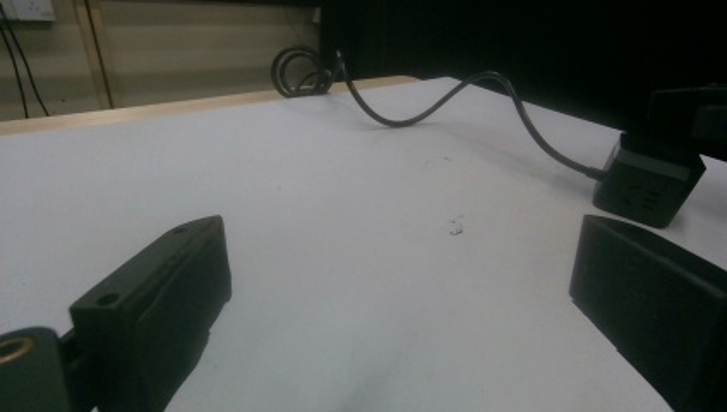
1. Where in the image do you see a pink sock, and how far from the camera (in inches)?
I'd need a view that shows the pink sock, and this one doesn't.
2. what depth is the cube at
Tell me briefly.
Estimated at 11.6 inches.
